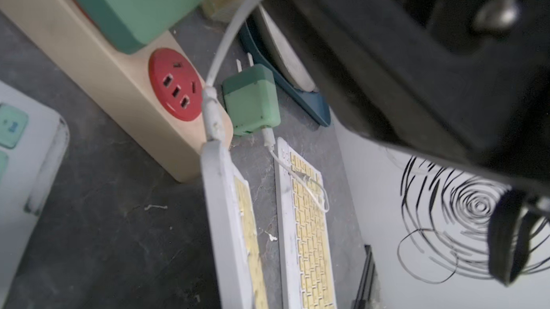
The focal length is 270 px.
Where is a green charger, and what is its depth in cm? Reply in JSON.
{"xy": [250, 94], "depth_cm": 21.6}
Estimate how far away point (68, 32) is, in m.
0.106
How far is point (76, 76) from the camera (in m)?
0.120
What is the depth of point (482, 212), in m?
0.555
